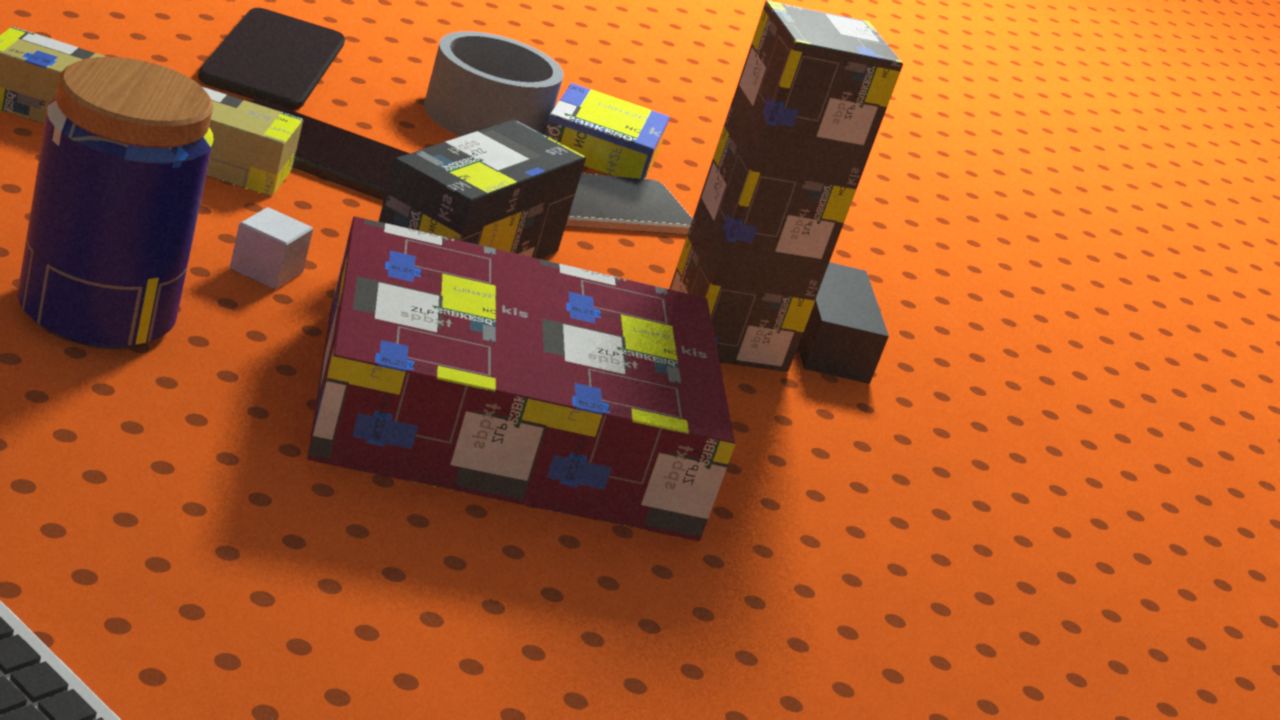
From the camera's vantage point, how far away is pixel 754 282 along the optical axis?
1.207 meters

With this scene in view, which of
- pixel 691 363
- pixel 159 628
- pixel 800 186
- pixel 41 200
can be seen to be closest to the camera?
pixel 159 628

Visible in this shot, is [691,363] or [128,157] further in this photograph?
[691,363]

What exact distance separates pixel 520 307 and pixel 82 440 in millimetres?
242

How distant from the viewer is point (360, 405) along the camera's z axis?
39.24 inches

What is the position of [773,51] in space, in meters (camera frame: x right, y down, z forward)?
(0.077, -0.177, 1.158)

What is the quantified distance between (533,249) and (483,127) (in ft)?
0.582

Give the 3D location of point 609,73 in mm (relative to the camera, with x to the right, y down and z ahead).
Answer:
(-24, -230, 1613)

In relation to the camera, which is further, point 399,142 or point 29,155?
point 399,142

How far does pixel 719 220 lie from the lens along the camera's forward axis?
120.3 centimetres

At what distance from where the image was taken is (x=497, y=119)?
1410mm

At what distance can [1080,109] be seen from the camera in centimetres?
189.2

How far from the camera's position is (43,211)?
101.5 cm

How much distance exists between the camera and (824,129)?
116.2cm

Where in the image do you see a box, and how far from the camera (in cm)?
[522,382], 101.2 cm

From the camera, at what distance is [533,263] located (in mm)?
1132

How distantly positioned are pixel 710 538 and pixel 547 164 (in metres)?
0.298

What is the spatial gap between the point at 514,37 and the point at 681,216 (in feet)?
1.026
